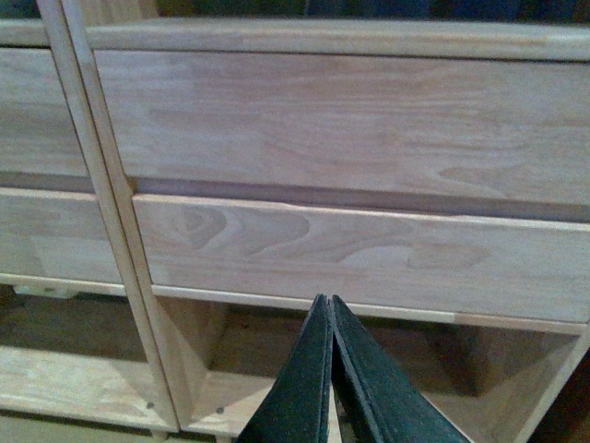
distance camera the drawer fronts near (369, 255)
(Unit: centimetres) 43.9
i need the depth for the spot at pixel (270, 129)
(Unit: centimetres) 36.6
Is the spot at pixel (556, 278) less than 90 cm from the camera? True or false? True.
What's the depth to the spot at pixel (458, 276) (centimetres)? 44.0
